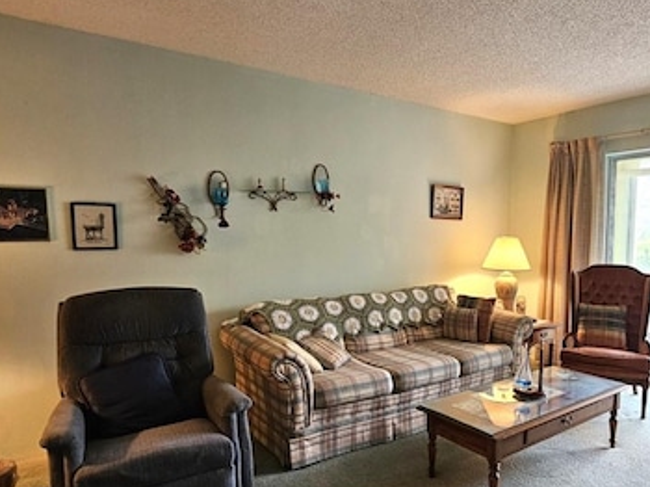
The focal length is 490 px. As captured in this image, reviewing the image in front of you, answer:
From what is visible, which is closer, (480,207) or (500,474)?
(500,474)

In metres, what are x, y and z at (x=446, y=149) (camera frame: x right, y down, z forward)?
(1.20, -0.89, 4.62)

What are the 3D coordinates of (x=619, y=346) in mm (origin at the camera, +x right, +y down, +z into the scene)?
(2297, 804, 3423)

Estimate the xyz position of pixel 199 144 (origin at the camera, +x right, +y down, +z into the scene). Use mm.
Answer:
(-798, -657, 3589)

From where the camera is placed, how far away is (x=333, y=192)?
13.3 feet

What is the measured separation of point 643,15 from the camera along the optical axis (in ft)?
8.07

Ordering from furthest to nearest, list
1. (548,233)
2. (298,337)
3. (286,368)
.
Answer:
(548,233) > (298,337) > (286,368)

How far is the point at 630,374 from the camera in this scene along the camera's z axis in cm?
314

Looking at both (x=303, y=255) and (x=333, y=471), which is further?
(x=303, y=255)

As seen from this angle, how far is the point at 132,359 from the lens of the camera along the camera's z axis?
8.69 ft

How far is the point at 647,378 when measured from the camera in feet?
10.2

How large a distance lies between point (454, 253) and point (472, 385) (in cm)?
163

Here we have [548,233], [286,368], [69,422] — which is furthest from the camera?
[548,233]

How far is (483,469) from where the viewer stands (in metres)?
2.63

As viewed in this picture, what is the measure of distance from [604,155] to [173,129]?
3.56m

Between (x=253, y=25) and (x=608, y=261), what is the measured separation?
11.7ft

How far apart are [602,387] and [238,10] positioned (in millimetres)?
2959

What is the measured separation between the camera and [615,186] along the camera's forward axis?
4233 mm

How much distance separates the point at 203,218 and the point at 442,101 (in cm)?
228

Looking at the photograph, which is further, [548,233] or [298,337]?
[548,233]

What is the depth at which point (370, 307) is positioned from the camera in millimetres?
3914

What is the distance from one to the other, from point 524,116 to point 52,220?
405cm

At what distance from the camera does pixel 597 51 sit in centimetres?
298
